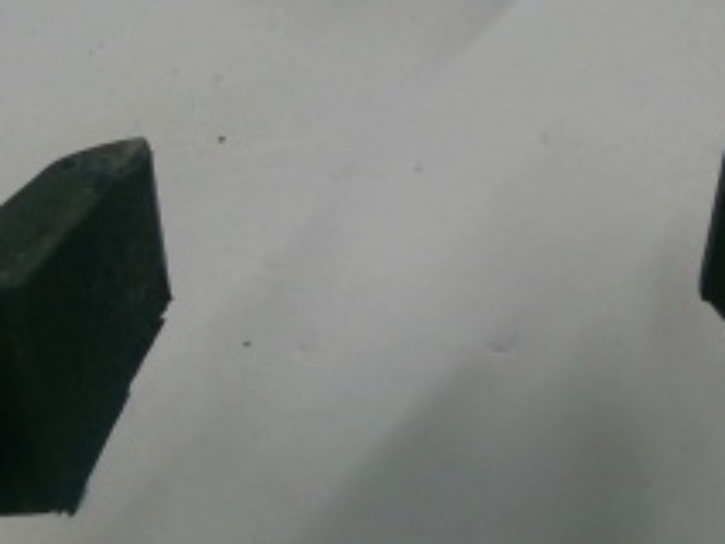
How far does the spot at (56,87) lie from the point of view of this shot?
20.7 cm
How far apart are the spot at (244,76) and the spot at (408,395) in real space, point to point?
9.9 cm
what is the distance from camera to the spot at (244,76) minus the distance to the spot at (384,463)
6.4 cm
